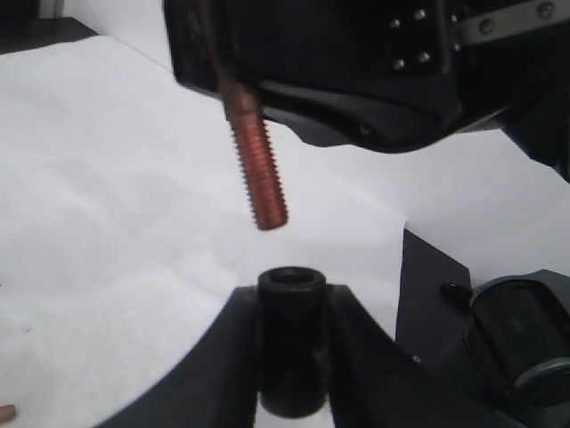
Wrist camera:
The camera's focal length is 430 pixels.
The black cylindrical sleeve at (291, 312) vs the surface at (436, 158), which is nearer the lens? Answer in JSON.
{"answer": "black cylindrical sleeve at (291, 312)"}

